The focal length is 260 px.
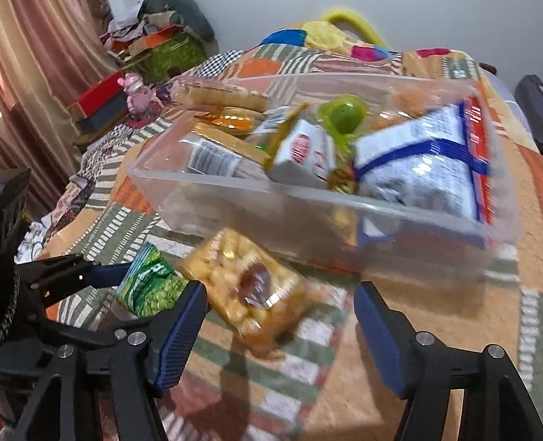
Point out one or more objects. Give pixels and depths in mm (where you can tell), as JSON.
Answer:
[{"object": "patchwork quilt", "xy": [542, 279]}, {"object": "clear plastic bin", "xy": [244, 202]}, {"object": "clear yellow snack bag", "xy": [244, 287]}, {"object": "pink toy", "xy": [137, 92], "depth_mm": 942}]

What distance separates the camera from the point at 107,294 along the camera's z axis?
21.8cm

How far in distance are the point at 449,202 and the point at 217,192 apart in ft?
0.401

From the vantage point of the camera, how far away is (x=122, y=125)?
907 mm

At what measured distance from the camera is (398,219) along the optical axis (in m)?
0.103

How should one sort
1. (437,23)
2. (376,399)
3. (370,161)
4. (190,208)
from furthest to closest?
(437,23), (190,208), (370,161), (376,399)

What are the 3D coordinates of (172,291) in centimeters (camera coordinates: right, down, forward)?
(-6.5, 4.6, 15.9)

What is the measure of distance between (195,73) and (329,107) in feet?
3.571

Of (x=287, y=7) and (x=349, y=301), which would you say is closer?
(x=349, y=301)

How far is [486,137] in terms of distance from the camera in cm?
10.9

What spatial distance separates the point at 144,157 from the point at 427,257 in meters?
0.210

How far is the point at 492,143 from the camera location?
11.1 centimetres

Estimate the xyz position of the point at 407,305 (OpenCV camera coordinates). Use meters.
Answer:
(0.081, 0.051, 0.138)

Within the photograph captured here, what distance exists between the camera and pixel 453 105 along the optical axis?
0.117 m

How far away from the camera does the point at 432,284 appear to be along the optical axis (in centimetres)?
13.8

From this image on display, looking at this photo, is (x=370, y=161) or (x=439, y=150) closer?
(x=439, y=150)

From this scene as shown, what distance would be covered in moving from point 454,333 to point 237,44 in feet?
6.169

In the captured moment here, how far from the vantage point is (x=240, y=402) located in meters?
0.122
